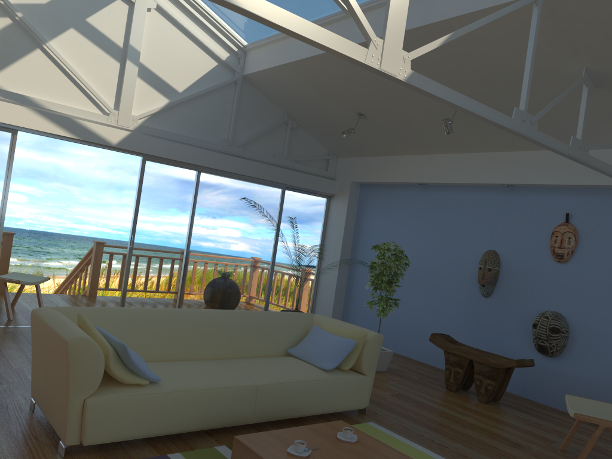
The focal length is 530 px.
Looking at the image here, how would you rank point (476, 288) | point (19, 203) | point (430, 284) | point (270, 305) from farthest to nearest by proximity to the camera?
point (19, 203)
point (270, 305)
point (430, 284)
point (476, 288)

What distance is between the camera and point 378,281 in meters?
5.82

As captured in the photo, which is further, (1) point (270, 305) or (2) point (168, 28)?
(1) point (270, 305)

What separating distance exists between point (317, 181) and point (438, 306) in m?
2.47

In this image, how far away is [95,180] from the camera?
39.3ft

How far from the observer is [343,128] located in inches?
273

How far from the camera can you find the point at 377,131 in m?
6.59

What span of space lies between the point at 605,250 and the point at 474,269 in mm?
1430

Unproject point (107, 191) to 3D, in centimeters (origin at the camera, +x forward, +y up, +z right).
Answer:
(1210, 87, -454)

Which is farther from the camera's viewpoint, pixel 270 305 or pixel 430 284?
pixel 270 305

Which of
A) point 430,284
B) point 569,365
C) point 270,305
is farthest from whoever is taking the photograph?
point 270,305

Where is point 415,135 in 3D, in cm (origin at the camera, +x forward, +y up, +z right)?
(628, 112, 130)

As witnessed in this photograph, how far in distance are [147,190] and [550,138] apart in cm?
426

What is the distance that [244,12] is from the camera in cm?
223

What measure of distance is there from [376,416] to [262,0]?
3.21 metres

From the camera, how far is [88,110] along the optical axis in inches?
224

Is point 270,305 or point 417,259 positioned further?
point 270,305

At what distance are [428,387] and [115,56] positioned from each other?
191 inches

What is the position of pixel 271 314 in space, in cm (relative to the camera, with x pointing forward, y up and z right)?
(447, -72, -29)

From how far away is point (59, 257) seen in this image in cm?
1172

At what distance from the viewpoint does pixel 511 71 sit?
456 centimetres

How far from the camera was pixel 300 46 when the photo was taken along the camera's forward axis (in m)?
5.85

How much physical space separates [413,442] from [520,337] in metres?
2.41
